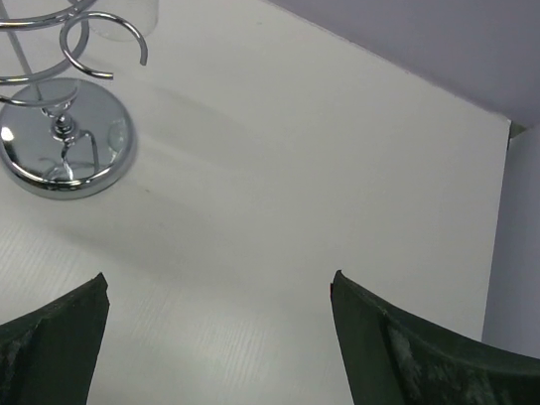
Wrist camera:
Input: If a level laser beam moves upward across the image from its bottom, which of the hook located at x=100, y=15 or the grey round disc does it cross first?
Output: The grey round disc
Input: If depth is the z coordinate along the optical axis, pointing away from the lens, is the depth of the hook higher than that of the grey round disc?
Output: No
Input: Suppose you stand behind the camera facing the same way. Which shoulder, left or right, is the grey round disc closer to?
Output: Left
